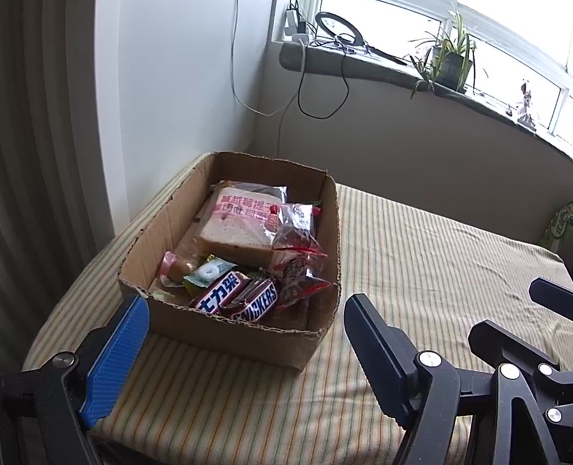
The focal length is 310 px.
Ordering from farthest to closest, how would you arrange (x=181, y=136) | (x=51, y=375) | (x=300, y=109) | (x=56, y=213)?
(x=300, y=109), (x=181, y=136), (x=56, y=213), (x=51, y=375)

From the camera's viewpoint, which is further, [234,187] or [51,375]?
[234,187]

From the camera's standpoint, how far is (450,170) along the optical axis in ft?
2.698

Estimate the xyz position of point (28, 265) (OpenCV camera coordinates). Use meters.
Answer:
(-0.356, 0.053, 0.312)

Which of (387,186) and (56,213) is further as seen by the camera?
(387,186)

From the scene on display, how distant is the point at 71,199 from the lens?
11.85 inches

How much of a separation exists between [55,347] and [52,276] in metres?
0.226

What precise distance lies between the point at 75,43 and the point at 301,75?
678mm

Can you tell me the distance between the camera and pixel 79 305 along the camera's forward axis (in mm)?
239

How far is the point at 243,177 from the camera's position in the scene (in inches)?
16.49

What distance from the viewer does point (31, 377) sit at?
0.178 feet

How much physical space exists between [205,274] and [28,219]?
271mm

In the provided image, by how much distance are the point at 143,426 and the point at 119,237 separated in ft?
0.734

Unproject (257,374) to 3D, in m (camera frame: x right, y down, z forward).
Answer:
(-0.021, 0.118, 0.232)

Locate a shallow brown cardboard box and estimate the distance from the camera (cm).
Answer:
(232, 333), 20.8 cm

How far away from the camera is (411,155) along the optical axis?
2.712ft

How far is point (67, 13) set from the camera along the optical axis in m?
0.164

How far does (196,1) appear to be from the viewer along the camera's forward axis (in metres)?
0.326
